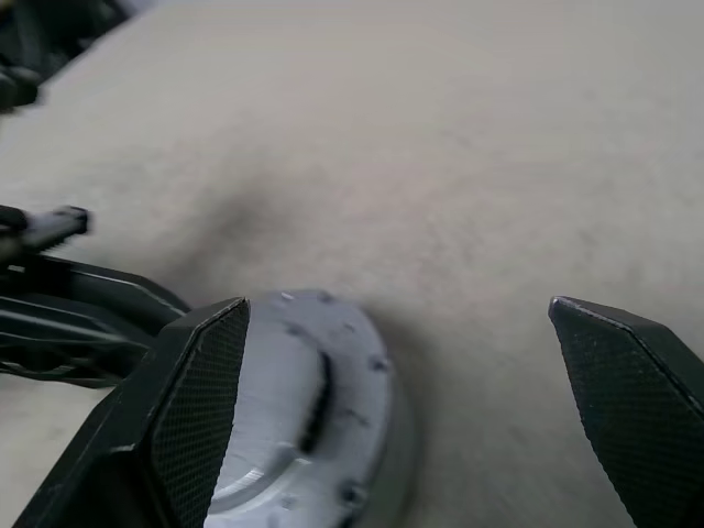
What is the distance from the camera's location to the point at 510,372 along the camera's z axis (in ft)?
0.451

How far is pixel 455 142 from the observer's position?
22.0 centimetres

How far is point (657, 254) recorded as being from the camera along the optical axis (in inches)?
5.86

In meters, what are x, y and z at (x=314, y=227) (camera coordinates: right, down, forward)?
(-0.015, -0.018, 0.216)

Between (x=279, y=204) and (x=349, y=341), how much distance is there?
128mm

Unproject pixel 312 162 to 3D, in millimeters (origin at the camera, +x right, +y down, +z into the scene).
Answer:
(-18, -57, 248)

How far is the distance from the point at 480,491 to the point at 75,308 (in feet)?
0.412

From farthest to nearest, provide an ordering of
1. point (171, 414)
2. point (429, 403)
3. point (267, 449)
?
1. point (429, 403)
2. point (267, 449)
3. point (171, 414)

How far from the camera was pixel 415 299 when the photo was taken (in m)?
0.170

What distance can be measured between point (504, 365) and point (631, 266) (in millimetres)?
57

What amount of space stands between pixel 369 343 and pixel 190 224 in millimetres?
162

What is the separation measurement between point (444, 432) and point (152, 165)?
0.269 m

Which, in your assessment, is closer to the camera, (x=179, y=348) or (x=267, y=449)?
(x=179, y=348)

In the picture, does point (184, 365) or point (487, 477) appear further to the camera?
point (487, 477)

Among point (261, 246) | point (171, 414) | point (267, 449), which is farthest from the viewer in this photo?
point (261, 246)

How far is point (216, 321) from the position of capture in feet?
0.267

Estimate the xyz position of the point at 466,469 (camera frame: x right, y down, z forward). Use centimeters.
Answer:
(3.5, 5.9, 12.4)

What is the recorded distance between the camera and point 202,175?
277 mm

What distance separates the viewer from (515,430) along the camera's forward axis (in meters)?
0.126

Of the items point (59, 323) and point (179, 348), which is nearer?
point (179, 348)

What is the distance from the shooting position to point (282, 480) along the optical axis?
0.338 ft

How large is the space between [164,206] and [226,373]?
212 millimetres

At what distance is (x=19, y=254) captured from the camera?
0.447 ft
